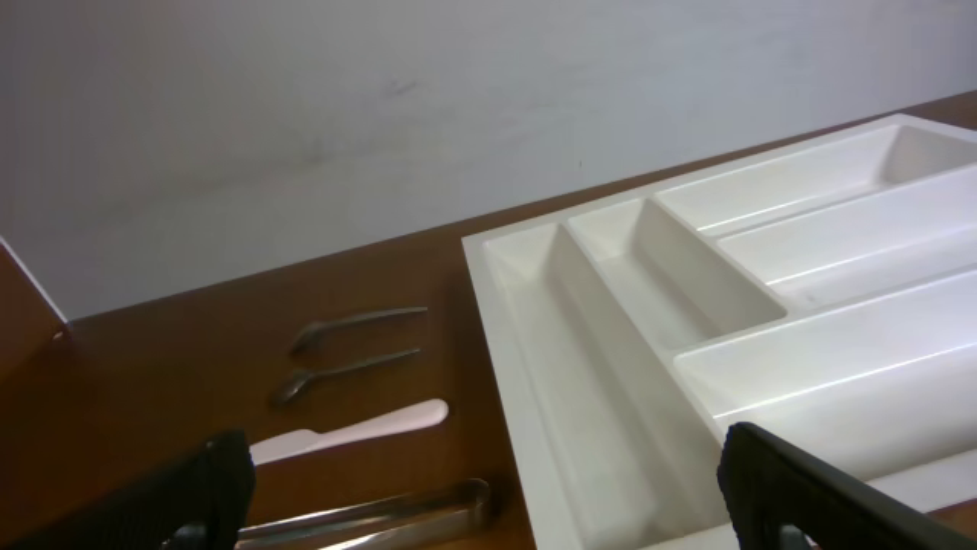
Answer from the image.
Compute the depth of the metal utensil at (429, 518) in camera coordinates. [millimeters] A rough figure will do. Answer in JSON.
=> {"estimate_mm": 271}
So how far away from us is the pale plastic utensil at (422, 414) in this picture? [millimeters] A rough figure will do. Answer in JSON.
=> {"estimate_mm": 343}
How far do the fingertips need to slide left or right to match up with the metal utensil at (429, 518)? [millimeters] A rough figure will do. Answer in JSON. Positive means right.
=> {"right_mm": -33}
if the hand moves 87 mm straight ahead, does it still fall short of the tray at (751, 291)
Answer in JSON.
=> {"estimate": true}
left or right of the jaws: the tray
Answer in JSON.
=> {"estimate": "right"}
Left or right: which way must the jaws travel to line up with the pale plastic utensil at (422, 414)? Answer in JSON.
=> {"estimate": "left"}
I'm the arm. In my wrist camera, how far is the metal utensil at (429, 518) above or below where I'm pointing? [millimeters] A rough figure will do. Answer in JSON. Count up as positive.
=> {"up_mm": -166}
